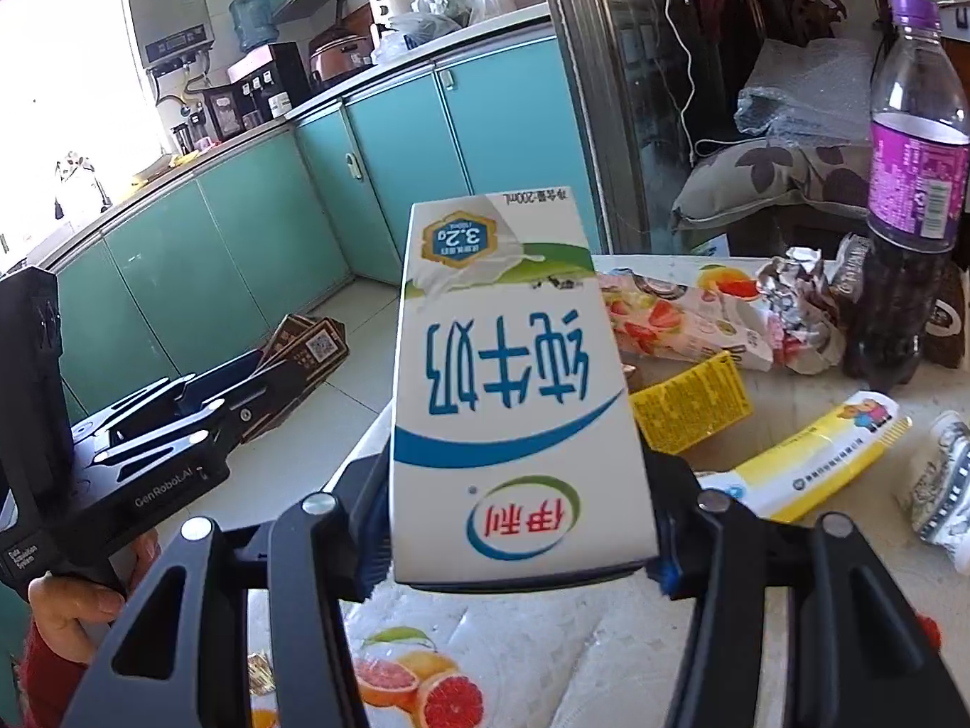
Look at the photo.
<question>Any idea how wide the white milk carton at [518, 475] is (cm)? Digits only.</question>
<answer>5.0</answer>
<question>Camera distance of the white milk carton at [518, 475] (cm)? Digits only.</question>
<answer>8.1</answer>
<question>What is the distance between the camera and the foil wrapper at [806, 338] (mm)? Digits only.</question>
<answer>238</answer>
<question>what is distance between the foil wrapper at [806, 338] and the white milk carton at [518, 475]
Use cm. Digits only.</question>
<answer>24.5</answer>
